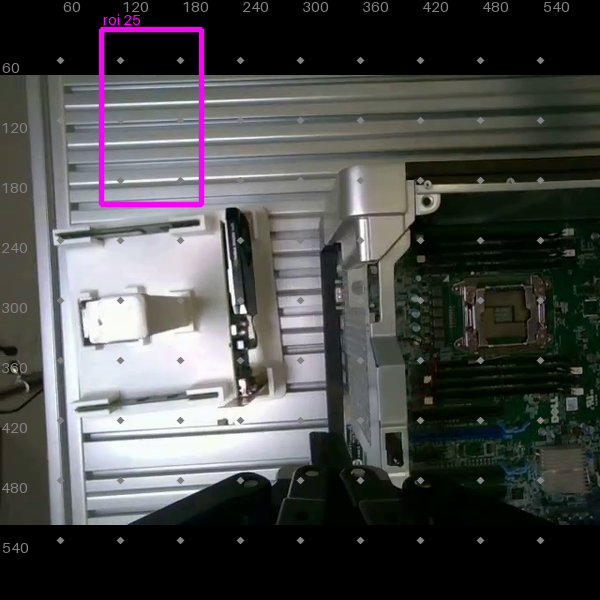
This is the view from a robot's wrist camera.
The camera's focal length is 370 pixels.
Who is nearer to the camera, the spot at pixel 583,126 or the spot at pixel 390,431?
The spot at pixel 390,431.
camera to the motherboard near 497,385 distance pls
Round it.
37 cm.
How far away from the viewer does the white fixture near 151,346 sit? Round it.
37 cm.
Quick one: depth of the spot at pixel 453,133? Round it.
38 cm.
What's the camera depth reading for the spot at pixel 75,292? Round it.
37 cm.
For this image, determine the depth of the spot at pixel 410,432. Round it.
37 cm.
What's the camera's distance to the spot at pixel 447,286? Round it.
37 cm.
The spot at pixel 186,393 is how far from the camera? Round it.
37 cm.
